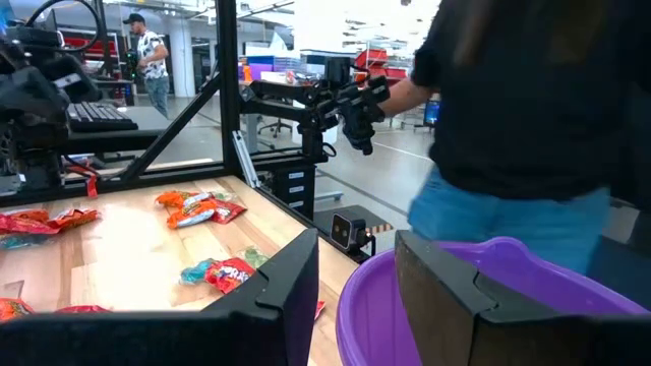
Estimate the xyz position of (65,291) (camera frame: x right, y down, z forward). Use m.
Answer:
(-0.298, 0.119, 0.370)

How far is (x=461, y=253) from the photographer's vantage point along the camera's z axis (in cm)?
23.1

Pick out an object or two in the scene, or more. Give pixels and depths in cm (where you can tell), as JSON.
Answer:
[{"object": "purple cup", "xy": [535, 272], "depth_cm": 21.1}, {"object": "person", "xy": [529, 122]}]

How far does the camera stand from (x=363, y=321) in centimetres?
19.3

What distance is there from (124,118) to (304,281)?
3.510ft

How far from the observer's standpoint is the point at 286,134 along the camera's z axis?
19.680 feet

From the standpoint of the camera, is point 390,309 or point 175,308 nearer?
point 390,309

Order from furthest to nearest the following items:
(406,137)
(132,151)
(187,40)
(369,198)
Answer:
(406,137) → (187,40) → (369,198) → (132,151)

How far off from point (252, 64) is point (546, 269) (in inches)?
107.92

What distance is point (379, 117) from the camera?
30.87 inches

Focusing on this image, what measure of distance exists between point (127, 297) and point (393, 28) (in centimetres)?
498.6

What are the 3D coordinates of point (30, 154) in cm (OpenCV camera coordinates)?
(-52.7, -5.7, 57.5)

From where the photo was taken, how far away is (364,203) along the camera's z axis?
307.1 cm

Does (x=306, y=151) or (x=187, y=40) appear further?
(x=187, y=40)

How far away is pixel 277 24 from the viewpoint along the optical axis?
3989mm

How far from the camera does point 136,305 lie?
354mm

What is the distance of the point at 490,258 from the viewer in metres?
0.224

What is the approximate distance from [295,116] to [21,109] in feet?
1.883
